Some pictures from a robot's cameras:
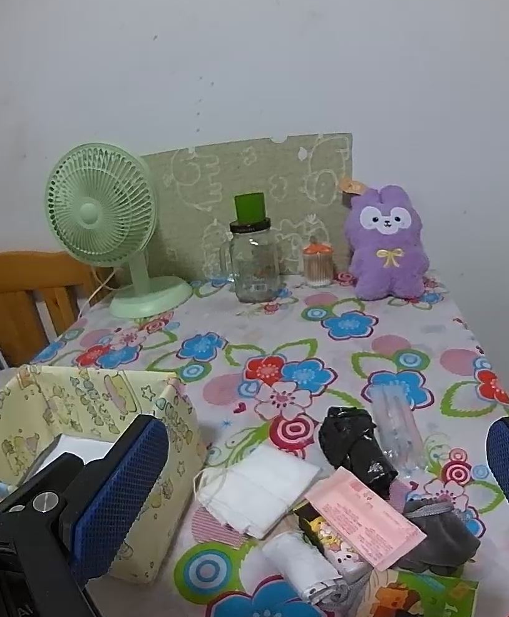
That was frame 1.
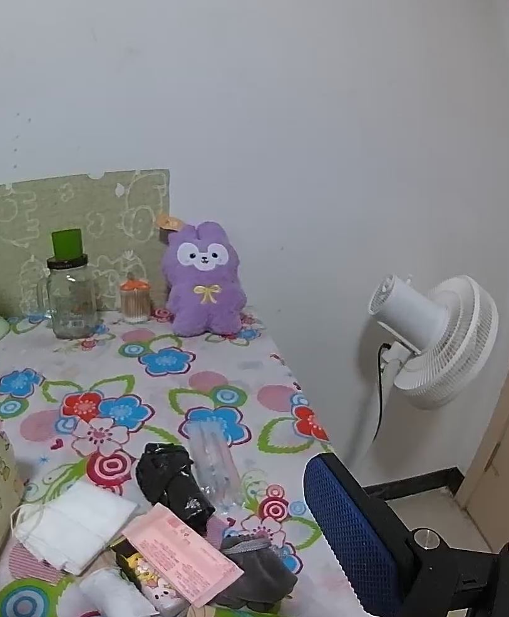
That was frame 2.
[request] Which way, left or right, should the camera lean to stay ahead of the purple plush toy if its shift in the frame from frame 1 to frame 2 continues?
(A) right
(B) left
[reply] (B)
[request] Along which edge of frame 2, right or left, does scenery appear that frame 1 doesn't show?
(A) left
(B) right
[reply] (B)
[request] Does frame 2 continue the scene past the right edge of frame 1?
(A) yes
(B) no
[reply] (A)
